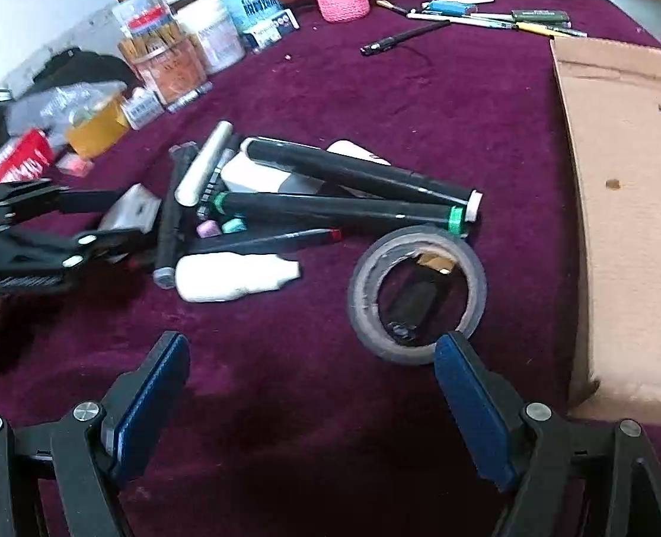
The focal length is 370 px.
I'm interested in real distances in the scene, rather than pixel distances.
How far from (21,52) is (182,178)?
1630 millimetres

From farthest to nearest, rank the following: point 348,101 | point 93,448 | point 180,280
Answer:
point 348,101 → point 180,280 → point 93,448

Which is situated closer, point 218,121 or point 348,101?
point 348,101

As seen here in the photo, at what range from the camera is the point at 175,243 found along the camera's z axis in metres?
0.213

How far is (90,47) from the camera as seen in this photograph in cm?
125.0

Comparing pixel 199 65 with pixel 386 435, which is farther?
pixel 199 65

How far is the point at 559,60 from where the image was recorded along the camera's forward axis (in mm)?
246

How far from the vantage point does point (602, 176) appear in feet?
0.587

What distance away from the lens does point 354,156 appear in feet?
0.712

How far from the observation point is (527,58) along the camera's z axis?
27.3 centimetres

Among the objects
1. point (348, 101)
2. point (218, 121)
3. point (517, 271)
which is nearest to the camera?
point (517, 271)

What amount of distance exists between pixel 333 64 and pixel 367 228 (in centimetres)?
26.2

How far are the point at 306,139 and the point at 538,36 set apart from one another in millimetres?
291

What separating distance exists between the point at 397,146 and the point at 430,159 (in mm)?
30

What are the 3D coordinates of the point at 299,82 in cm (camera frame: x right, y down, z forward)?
(-3.1, -19.9, 35.3)

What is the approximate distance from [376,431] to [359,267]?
0.076m

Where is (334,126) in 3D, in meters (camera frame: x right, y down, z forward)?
(0.004, -0.118, 0.288)

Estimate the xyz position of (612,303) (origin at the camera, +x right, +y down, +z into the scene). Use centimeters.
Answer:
(14.0, 2.0, 14.0)

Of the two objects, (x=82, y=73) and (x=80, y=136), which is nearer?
(x=80, y=136)

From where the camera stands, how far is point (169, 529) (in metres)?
0.141

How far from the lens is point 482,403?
83 millimetres

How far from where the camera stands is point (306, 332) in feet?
0.629

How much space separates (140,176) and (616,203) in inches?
16.59
